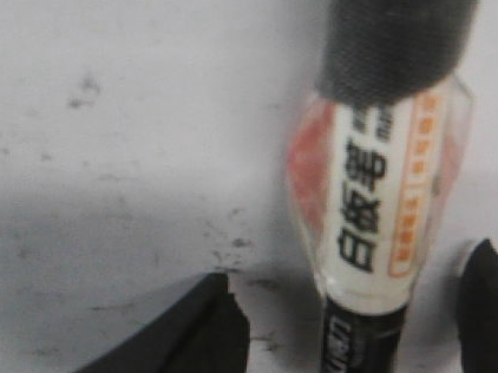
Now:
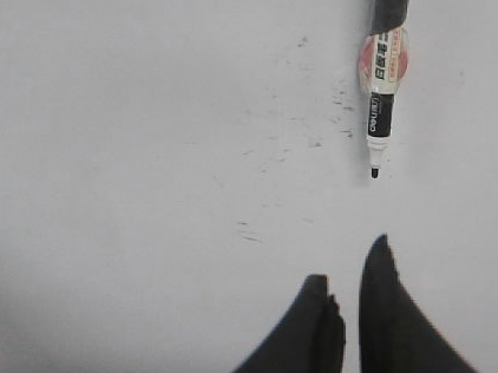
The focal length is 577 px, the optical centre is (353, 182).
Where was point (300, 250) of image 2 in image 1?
out of view
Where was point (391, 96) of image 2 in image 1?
[394, 318]
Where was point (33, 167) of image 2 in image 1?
out of view
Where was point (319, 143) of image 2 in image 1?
hidden
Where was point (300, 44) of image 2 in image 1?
[83, 105]
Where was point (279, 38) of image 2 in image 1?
[5, 85]
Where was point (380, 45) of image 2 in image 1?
[357, 155]
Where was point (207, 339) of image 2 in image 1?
out of view
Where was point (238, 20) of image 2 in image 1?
out of view
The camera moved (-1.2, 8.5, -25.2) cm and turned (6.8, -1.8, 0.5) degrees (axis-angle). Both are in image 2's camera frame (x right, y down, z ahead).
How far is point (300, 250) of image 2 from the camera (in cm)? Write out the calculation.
Match in image 1: out of view, so can't triangulate
Estimated depth ≈ 41.9 cm
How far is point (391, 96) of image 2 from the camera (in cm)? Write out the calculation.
Match in image 1: (394, 318)
Lens distortion: small
Without the rotation = (394, 318) rotated by (-6.8, 1.8, -0.5) degrees = (416, 393)
Parallax in y = 393 - 96 = 297 px
Pixels from centre = 393 - 182 = 211 px
Depth = (focal length × move down - pixels from centre × move ahead) / parallax = (577 × 8.5 - 211 × (-25.2)) / 297 = (4904.5 - (-5317.2)) / 297 = 10221.7 / 297 = 34.4 cm
